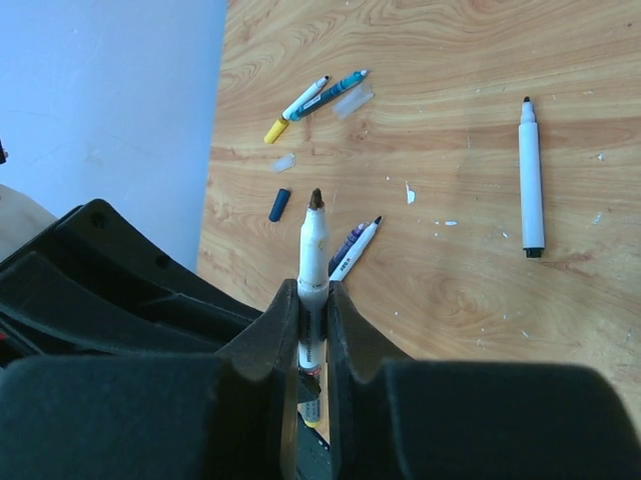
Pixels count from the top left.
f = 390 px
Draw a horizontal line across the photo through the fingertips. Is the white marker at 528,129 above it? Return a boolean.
True
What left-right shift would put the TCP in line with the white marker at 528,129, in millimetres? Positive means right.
117
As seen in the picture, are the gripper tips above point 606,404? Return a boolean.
True
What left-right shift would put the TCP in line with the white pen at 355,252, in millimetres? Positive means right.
37
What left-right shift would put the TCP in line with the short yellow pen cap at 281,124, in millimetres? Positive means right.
-34
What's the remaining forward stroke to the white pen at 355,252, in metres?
0.115
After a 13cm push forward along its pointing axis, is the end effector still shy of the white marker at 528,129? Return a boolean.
False
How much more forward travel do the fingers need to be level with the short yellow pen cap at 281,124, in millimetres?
298
